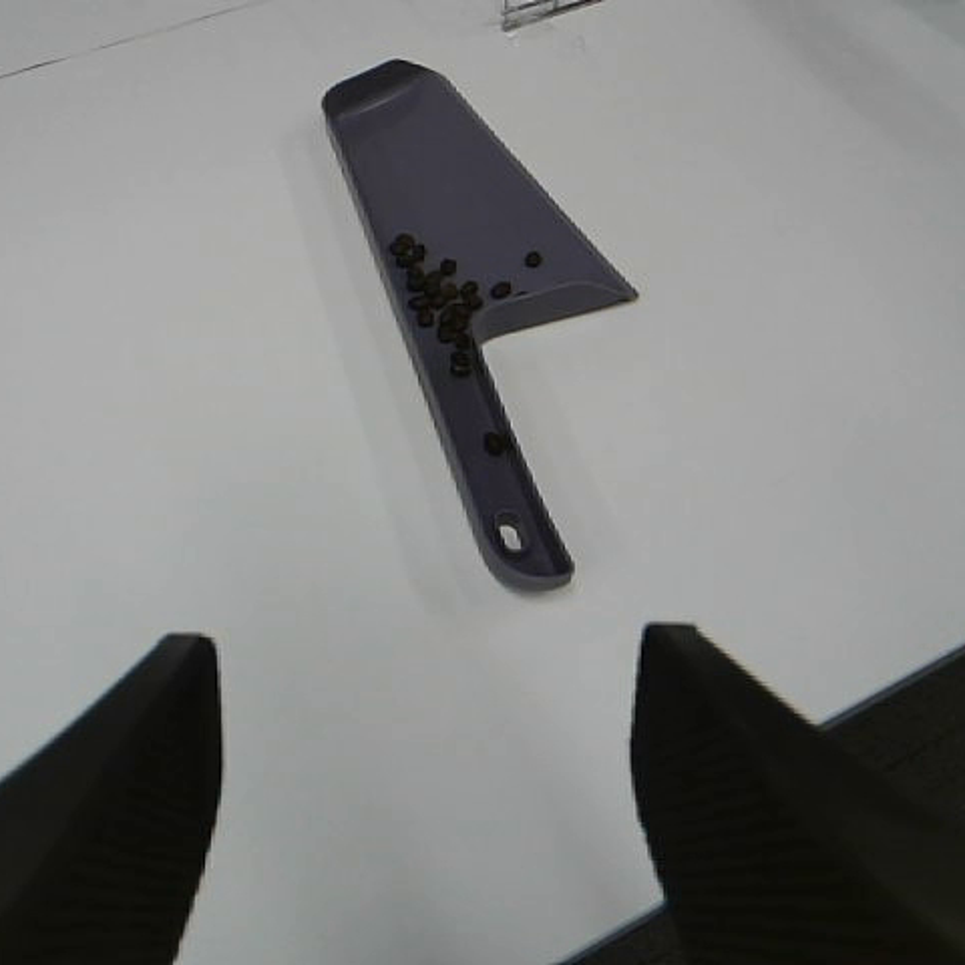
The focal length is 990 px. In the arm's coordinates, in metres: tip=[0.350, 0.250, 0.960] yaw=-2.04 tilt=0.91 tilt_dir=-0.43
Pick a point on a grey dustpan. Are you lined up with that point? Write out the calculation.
Grey dustpan: pixel (455, 169)
Going straight down, the gripper lands at: (434, 914)
Offset right in the image: about 0.011 m
Offset up in the image: about 0.360 m
Image right, in the arm's axes = (cos(yaw), sin(yaw)) = (cos(-2.04), sin(-2.04)) = (-0.452, -0.892)
Image up, in the arm's axes = (-sin(yaw), cos(yaw)) = (0.892, -0.452)
Move = offset right * image right + offset up * image up = 0.011 * (-0.452, -0.892) + 0.360 * (0.892, -0.452) = (0.316, -0.173) m
Goal = tip + move = (0.350, 0.250) + (0.316, -0.173) = (0.666, 0.077) m
Length of the move = sqrt(0.316^2 + (-0.173)^2) = 0.360 m
Lined up (within 0.02 m)? 0.360 >= 0.02, so no
